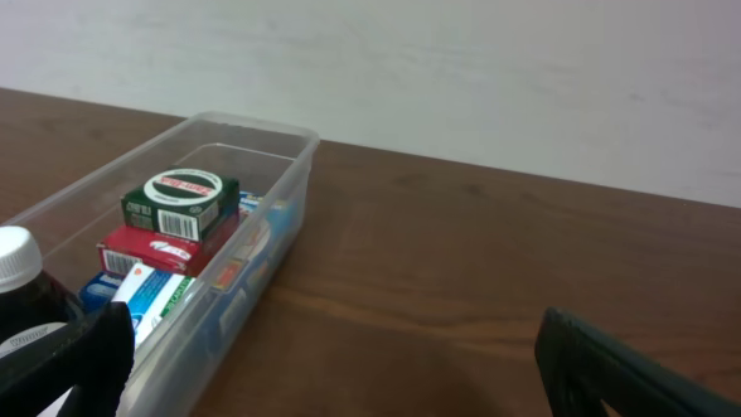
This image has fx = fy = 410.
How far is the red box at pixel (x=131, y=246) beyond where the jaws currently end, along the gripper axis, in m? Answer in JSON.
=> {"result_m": 0.161}
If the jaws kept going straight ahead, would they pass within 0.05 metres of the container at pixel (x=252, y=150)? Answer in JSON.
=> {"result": false}
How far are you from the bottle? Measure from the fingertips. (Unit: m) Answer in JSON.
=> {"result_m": 0.181}
